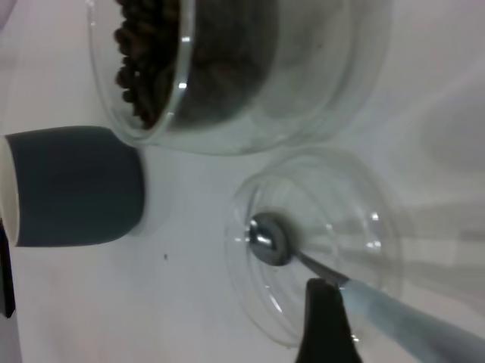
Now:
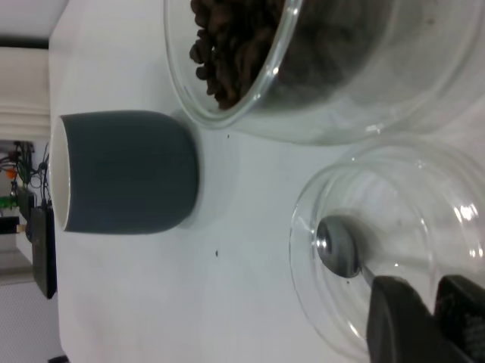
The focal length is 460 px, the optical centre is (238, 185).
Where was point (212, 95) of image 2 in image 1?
[137, 116]
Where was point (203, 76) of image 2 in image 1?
[129, 99]
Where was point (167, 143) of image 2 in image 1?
[112, 156]
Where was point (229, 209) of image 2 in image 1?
[174, 215]
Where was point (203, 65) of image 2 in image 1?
[128, 89]
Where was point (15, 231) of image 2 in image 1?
out of view
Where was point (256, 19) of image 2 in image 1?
[171, 49]
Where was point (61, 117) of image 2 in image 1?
[6, 137]
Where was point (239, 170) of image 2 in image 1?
[180, 179]
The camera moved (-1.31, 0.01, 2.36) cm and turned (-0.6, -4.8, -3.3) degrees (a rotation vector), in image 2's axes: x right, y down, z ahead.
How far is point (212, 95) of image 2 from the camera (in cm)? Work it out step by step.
Same point in image 1: (137, 116)
Lens distortion: small
With the camera's turn undone = (137, 116) rotated by (0.6, 4.8, 3.3) degrees = (181, 108)
Shift in x = 181 − 212 = -31 px
Pixels from centre = 181 − 238 = -57 px
Depth = (focal length × move right − pixels from centre × move ahead) / shift = (460 × (-1.31) − (-57) × 2.36) / (-31) = (-602.6 − (-134.52)) / (-31) = -468.08 / (-31) = 15.1 cm
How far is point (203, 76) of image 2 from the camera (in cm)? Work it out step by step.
Same point in image 1: (129, 99)
Lens distortion: small
With the camera's turn undone = (129, 99) rotated by (0.6, 4.8, 3.3) degrees = (174, 90)
Shift in x = 174 − 203 = -29 px
Pixels from centre = 174 − 238 = -64 px
Depth = (focal length × move right − pixels from centre × move ahead) / shift = (460 × (-1.31) − (-64) × 2.36) / (-29) = (-602.6 − (-151.04)) / (-29) = -451.56 / (-29) = 15.6 cm
